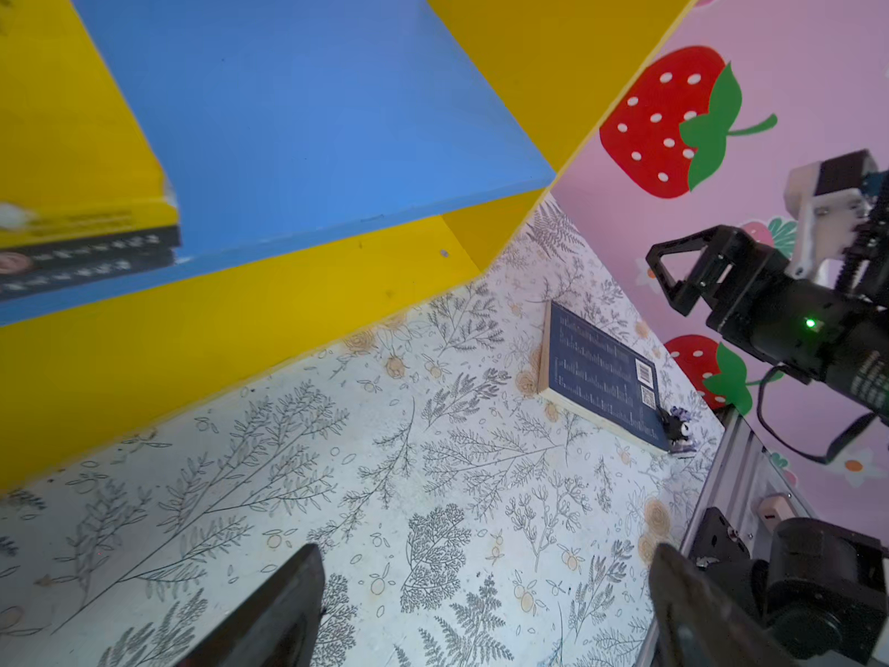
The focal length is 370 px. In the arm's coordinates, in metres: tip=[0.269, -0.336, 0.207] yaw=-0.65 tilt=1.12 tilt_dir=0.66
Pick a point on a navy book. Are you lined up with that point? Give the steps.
Navy book: pixel (595, 376)
Spot straight below the gripper: (339, 599)
Offset right in the image ≈ 0.244 m
Offset up in the image ≈ 0.211 m
Image right, in the arm's axes = (cos(yaw), sin(yaw)) = (cos(-0.65), sin(-0.65)) = (0.796, -0.605)
Image up, in the arm's axes = (-sin(yaw), cos(yaw)) = (0.605, 0.796)
Move = offset right × image right + offset up × image up = 0.244 × (0.796, -0.605) + 0.211 × (0.605, 0.796) = (0.322, 0.020) m
Target = tip + move = (0.269, -0.336) + (0.322, 0.020) = (0.591, -0.316) m
Distance to move = √(0.322² + 0.020²) = 0.323 m
Lined up (within 0.02 m)? 0.323 ≥ 0.02, so no
